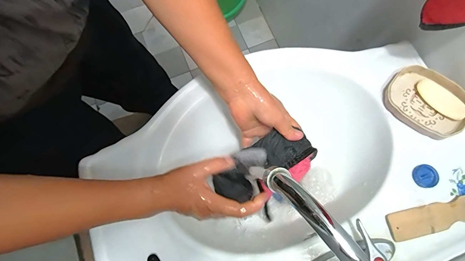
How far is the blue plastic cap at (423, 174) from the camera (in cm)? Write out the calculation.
Endpoints: (411, 176), (439, 176)
Actual size ≈ 4.3 cm
Apparent size = 439 − 411 = 28 px
Focal length ≈ 280 px
Distance = focal length × actual size ÷ apparent size = 280 × 4.3 ÷ 28 = 43.0 cm
